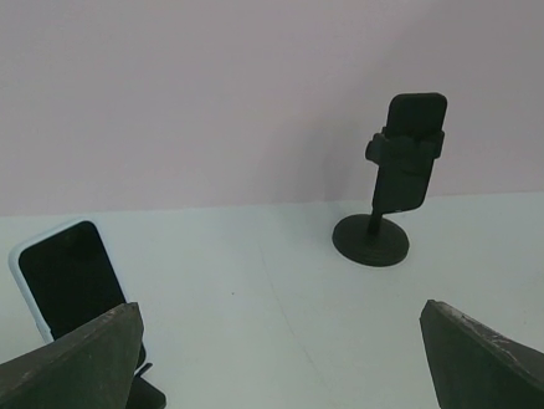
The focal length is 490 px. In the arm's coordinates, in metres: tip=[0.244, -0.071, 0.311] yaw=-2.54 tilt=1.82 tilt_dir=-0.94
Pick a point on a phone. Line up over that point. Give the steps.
Phone: at (63, 272)
Where the gripper would land: below the picture
Gap right in the picture ~ -0.161 m
Gap up in the picture ~ 0.181 m
Picture right, in the arm's axes = (cos(yaw), sin(yaw)) = (cos(-2.54), sin(-2.54)) = (-0.824, -0.566)
Picture up, in the arm's axes = (-sin(yaw), cos(yaw)) = (0.566, -0.824)
Move = gap right * picture right + gap up * picture up = -0.161 * (-0.824, -0.566) + 0.181 * (0.566, -0.824) = (0.235, -0.058) m
Target = tip + move = (0.244, -0.071) + (0.235, -0.058) = (0.479, -0.129) m
Distance to move = sqrt(0.235**2 + (-0.058)**2) = 0.242 m
Lined up before the move (within 0.02 m)? 0.242 >= 0.02, so no
